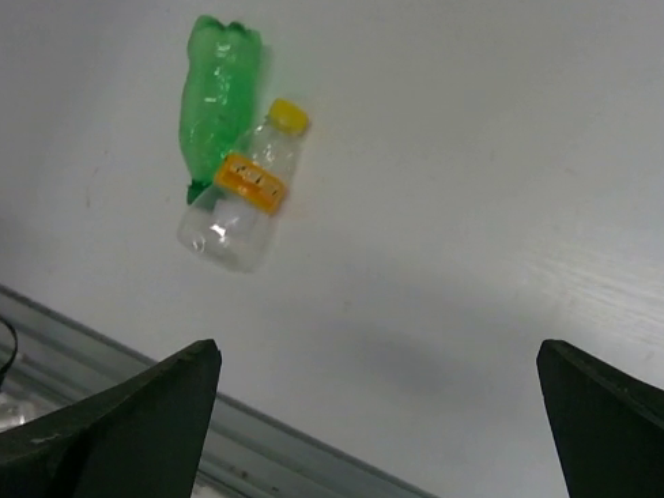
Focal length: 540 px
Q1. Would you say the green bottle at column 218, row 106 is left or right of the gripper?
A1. Left

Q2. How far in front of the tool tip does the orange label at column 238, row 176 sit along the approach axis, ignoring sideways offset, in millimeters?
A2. 259 mm

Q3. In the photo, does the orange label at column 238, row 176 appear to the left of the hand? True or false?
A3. True

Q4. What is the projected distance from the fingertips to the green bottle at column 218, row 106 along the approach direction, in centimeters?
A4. 31.8 cm

